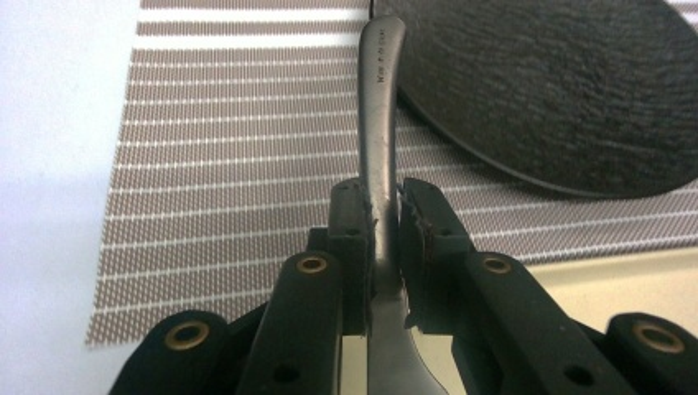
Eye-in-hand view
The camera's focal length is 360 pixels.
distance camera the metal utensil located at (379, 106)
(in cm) 11 cm
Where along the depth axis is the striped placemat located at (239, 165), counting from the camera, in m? 0.17 m
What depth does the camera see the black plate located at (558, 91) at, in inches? 8 in
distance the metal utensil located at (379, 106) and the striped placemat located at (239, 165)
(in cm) 9 cm
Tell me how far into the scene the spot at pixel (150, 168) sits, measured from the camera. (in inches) 6 in
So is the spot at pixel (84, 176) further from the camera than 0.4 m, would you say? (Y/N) N
